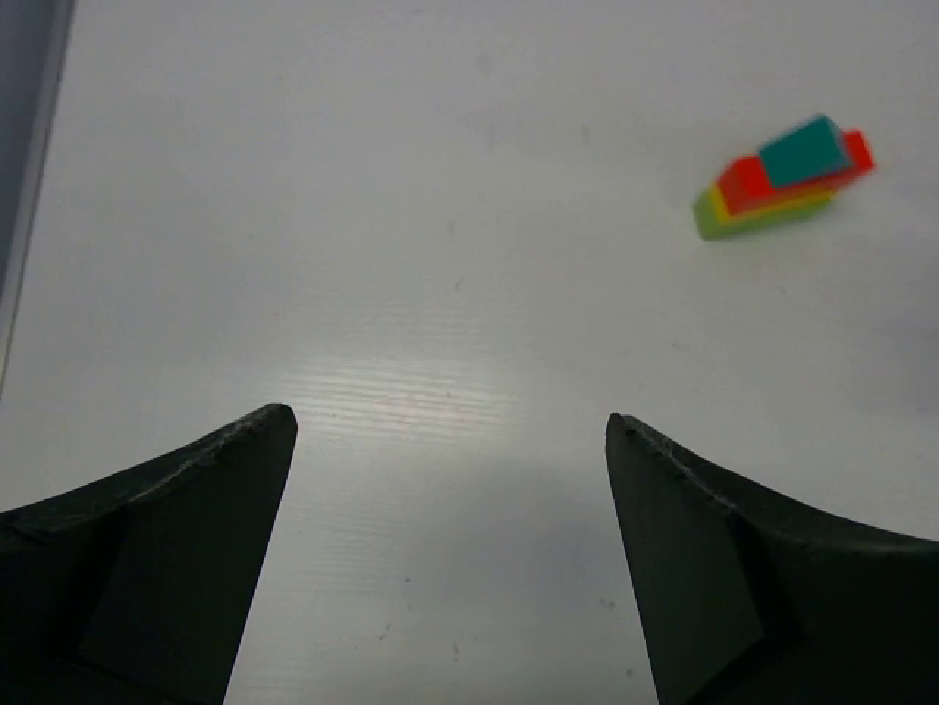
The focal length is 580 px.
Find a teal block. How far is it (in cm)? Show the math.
Location: (807, 153)
Edge pixels: (794, 129), (815, 178)
Size in pixels = sqrt((815 - 794)^2 + (178 - 129)^2) = 53 px
Actual size ≈ 2.9 cm
Distance from the camera = focal length * actual size / size in pixels = 580 * 2.9 / 53 = 31.7 cm
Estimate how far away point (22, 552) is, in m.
0.062
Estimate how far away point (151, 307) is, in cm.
37.3
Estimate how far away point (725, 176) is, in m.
0.328
